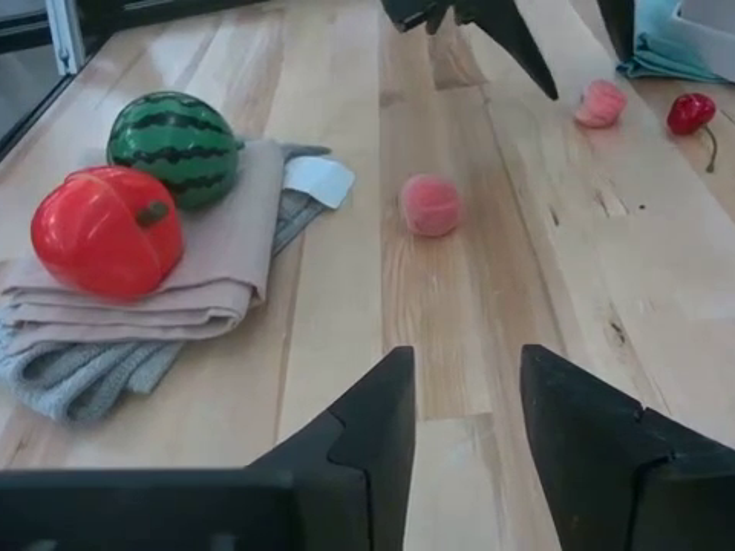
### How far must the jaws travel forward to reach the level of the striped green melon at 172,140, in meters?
0.15 meters.

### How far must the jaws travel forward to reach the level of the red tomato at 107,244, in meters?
0.10 meters.

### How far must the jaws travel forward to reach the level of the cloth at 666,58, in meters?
0.27 meters.

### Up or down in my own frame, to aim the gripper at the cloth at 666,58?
Up.

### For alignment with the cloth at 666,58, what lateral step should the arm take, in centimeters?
Right by 15 centimeters.

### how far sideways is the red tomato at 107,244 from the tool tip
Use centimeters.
Left by 14 centimeters.

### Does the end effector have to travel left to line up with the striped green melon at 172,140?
Yes.

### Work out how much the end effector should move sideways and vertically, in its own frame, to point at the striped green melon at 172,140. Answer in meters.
Left by 0.13 meters, then up by 0.04 meters.

